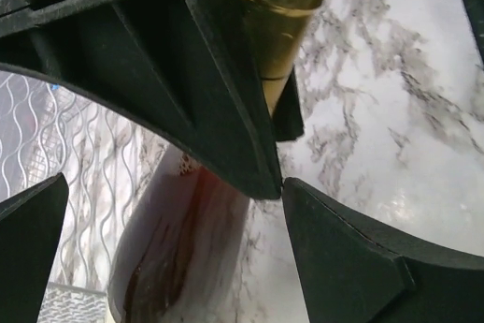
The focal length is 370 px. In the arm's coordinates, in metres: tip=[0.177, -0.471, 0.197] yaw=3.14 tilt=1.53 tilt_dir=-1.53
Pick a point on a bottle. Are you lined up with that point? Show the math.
Bottle: pixel (178, 248)
Where the gripper would land if lowered vertically: (180, 190)
Gap right in the image ~ -0.015 m
Gap up in the image ~ -0.017 m
Image right, in the arm's axes = (cos(yaw), sin(yaw)) = (cos(3.14), sin(3.14)) = (-1.000, 0.002)
Image up, in the arm's axes = (-sin(yaw), cos(yaw)) = (-0.002, -1.000)
Move = gap right * image right + gap up * image up = -0.015 * (-1.000, 0.002) + (-0.017) * (-0.002, -1.000) = (0.015, 0.017) m
New position = tip + move = (0.177, -0.471) + (0.015, 0.017) = (0.192, -0.454) m
Distance to move = sqrt(0.015**2 + 0.017**2) = 0.023 m
Lined up (within 0.02 m)? 0.023 >= 0.02, so no
